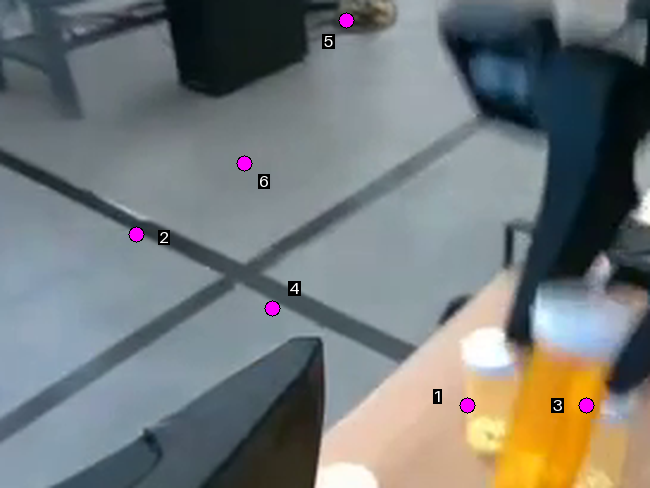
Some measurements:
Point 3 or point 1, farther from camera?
Point 1
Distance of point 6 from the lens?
2.95 m
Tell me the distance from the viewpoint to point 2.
2.58 m
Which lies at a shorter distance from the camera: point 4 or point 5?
Point 4
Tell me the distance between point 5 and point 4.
2.50 m
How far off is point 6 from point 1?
2.61 m
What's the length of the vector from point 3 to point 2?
2.49 m
